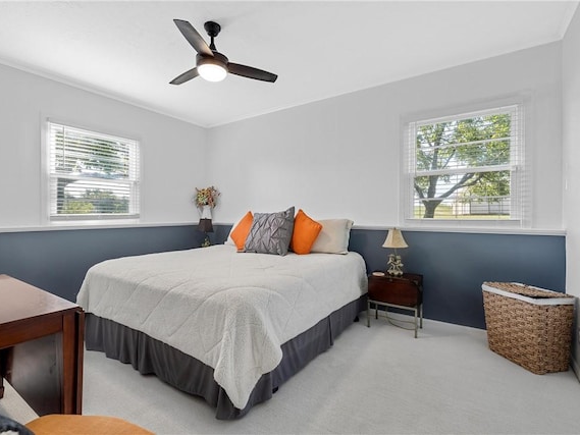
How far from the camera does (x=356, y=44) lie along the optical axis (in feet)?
8.26

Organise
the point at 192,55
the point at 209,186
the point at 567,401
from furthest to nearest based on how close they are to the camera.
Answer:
the point at 209,186
the point at 192,55
the point at 567,401

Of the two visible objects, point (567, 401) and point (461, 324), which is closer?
point (567, 401)

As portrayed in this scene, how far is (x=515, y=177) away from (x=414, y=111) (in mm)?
1107

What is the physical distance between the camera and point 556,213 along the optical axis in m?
2.49

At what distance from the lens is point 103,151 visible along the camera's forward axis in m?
3.55

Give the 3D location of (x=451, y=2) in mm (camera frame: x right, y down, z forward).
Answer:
(1096, -1466, 2055)

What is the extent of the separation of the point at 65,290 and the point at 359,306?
3.07 metres

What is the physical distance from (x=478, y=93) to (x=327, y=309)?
2402 mm

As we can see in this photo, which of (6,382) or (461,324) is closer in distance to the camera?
(6,382)

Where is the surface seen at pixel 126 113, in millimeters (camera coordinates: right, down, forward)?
(-2044, -1302, 3724)

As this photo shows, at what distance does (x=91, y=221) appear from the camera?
3.45 meters

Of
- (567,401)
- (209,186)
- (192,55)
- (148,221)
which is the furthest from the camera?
(209,186)

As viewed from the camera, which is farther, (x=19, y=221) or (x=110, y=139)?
(x=110, y=139)

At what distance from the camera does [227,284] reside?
1.80m

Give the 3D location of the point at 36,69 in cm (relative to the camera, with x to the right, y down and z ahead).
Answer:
(-247, -144, 288)

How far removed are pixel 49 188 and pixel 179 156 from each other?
5.56ft

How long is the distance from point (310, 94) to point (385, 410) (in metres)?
3.18

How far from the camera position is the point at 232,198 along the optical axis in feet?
14.8

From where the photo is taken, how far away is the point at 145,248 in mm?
3863

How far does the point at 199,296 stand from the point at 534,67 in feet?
10.6

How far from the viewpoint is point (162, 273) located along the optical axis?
2.07 meters

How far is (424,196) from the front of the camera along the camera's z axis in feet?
10.1
